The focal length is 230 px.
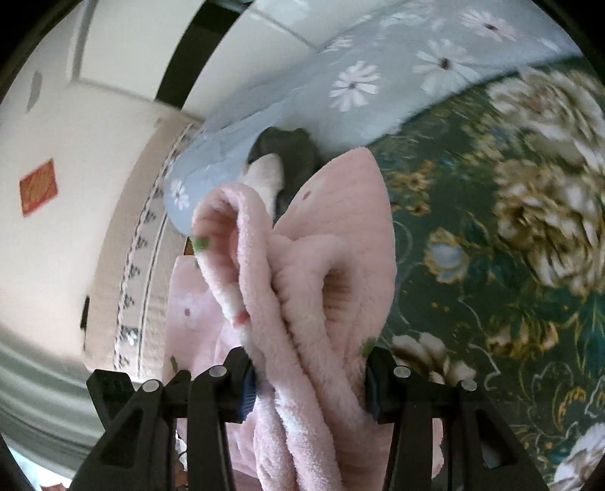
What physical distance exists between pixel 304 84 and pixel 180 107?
1.34 meters

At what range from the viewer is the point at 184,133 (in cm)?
130.5

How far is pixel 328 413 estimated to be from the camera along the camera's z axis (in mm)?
73

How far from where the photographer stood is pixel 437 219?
332 millimetres

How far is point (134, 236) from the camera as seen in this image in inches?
39.53

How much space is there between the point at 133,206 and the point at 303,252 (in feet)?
4.57

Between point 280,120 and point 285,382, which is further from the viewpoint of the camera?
point 280,120

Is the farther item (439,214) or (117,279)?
(117,279)

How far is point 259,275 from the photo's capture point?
0.09 metres

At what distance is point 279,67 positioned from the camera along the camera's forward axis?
1154 millimetres

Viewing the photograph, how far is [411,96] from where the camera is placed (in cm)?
38.4

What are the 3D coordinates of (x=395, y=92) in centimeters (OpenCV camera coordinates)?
(20.5, -39.7, 40.1)

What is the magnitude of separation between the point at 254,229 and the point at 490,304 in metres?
0.32

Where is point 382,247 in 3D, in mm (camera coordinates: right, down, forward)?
(42, -9, 124)

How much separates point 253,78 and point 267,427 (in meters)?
1.83

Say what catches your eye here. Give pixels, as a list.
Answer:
- red-orange square sign (39, 187)

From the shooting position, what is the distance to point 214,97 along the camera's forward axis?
1.33 m

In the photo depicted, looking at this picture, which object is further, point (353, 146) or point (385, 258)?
point (353, 146)
